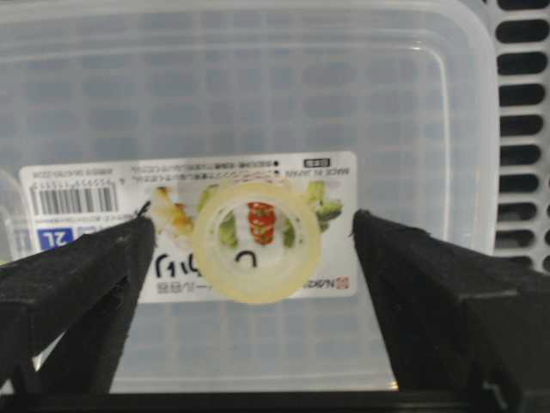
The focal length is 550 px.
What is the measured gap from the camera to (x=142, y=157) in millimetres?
185

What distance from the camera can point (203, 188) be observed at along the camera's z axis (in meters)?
0.19

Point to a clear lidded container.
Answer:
[259,103]

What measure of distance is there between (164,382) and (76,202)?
0.08 meters

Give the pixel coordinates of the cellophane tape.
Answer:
(256,240)

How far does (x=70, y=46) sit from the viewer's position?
0.18m

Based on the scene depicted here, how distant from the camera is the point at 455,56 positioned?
0.575 feet

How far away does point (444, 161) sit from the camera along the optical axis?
0.18 m

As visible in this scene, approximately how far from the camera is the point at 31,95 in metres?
0.18

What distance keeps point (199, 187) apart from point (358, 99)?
61mm

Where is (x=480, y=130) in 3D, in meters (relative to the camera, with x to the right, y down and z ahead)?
(0.071, -0.024, 0.180)

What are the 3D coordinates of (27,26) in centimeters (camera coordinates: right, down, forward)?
(-7.6, -5.7, 17.5)

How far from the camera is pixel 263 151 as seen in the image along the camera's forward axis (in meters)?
0.18

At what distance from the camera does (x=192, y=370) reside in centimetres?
20.6

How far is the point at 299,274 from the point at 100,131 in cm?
8.3

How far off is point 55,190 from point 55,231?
0.048ft
